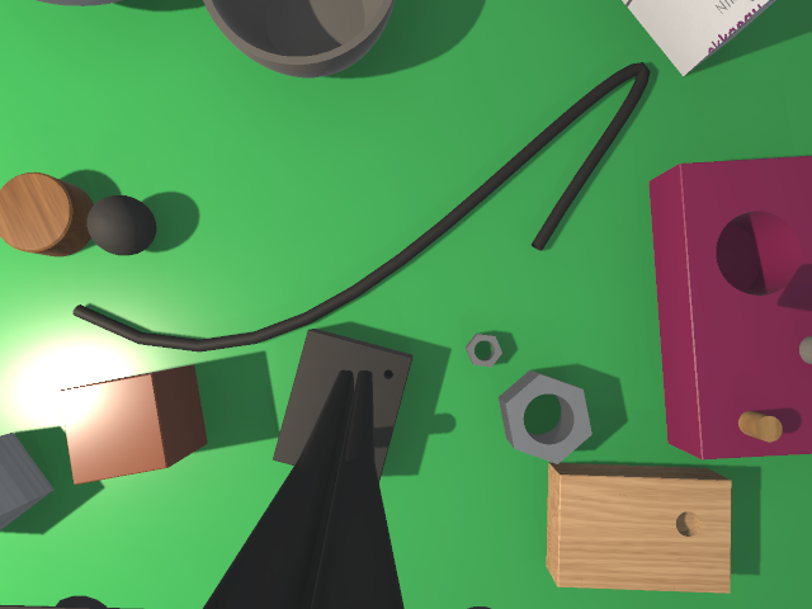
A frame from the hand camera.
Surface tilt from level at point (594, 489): 0 deg
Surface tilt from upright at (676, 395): 0 deg
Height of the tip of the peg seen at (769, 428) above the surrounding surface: 0.01 metres
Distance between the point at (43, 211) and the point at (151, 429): 0.13 metres
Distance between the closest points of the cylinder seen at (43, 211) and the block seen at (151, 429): 0.07 metres
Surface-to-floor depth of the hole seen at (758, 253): 0.03 metres
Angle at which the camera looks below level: 88 deg
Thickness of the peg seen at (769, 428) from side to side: 0.01 metres
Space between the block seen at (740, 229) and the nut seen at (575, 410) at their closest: 0.05 metres
